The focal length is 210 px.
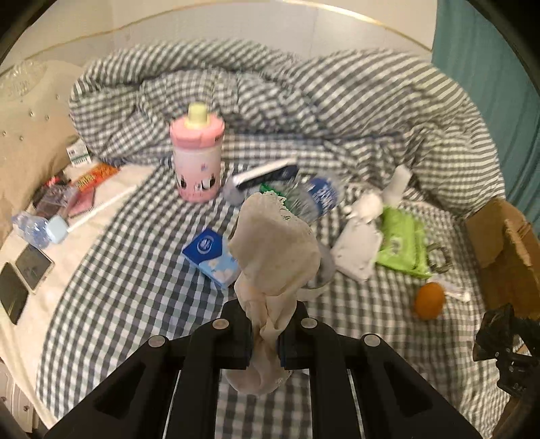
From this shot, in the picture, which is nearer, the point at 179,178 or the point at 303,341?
the point at 303,341

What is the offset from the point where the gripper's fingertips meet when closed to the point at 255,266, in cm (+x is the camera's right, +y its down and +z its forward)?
(-0.3, -2.0, -4.5)

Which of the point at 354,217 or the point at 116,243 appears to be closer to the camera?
the point at 116,243

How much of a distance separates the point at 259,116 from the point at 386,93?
239 mm

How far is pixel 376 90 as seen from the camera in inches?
10.16

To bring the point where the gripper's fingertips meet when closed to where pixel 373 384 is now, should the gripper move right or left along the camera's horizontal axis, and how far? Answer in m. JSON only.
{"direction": "right", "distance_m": 0.034}

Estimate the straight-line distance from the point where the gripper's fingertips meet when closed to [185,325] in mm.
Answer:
136

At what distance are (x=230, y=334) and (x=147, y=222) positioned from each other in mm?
277

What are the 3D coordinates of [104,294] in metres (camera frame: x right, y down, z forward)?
(-0.209, 0.084, 0.207)

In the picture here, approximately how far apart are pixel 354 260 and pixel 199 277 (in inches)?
8.02

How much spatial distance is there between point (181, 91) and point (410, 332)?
0.57m

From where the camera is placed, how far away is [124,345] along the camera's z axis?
17.5cm

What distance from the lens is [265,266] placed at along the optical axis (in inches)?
3.35

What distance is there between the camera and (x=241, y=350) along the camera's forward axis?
6.8 cm

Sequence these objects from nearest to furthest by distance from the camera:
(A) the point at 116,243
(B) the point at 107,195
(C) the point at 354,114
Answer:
1. (A) the point at 116,243
2. (C) the point at 354,114
3. (B) the point at 107,195

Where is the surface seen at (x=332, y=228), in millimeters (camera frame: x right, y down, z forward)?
(114, -4, 325)

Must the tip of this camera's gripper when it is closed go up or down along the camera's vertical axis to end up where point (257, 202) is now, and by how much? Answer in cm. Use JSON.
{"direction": "up", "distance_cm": 4.8}

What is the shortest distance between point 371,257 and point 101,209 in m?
0.47

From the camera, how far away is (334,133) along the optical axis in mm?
343

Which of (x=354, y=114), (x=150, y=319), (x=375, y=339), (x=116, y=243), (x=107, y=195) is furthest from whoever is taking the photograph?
(x=107, y=195)

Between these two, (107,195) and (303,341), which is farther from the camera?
(107,195)

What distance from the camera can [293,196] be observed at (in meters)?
0.31

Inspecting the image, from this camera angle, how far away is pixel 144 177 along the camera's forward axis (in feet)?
1.26

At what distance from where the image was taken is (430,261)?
28.6 centimetres

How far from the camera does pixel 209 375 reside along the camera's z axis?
0.05m

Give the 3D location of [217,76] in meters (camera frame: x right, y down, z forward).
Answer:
(-0.092, -0.318, 0.336)

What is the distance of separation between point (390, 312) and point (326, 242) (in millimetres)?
143
